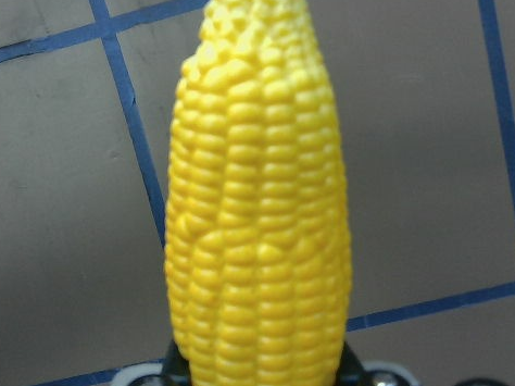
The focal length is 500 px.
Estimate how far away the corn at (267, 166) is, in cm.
11.0
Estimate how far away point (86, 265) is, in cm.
35.6
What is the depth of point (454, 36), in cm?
31.9
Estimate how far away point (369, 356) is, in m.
0.36
